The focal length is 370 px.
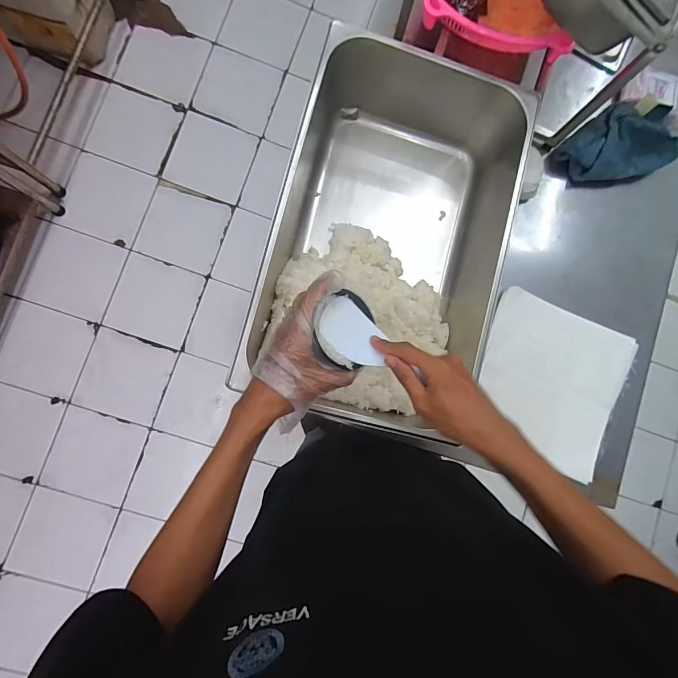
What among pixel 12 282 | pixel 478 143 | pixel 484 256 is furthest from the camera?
pixel 12 282

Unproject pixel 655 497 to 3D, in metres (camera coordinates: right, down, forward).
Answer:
(1.403, 0.702, 1.609)

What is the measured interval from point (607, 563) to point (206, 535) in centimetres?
36.6

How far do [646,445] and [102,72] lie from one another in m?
2.706

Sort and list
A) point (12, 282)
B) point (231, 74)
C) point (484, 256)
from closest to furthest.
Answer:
point (484, 256), point (12, 282), point (231, 74)

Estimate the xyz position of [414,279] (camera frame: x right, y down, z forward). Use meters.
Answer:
(0.131, -0.102, 0.645)

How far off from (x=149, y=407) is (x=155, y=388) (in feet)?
0.254

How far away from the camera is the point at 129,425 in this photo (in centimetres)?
141.6

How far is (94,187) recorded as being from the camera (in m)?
1.474

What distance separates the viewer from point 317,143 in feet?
2.032

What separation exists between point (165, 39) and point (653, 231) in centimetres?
181.3

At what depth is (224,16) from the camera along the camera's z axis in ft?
5.062

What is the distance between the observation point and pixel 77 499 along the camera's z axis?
1360 mm

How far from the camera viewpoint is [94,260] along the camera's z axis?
5.033 ft

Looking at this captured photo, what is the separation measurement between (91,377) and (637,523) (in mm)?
2256

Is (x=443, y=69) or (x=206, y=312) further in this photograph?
(x=206, y=312)

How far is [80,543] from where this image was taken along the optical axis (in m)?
1.343

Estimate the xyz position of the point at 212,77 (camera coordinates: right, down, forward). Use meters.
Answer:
(-0.500, -1.044, 1.523)

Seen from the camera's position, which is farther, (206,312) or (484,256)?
(206,312)

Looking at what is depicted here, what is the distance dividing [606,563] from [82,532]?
1.618 m

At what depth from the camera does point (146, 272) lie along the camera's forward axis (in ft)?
4.689

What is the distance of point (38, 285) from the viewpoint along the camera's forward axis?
1.431 meters

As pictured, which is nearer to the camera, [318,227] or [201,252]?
[318,227]
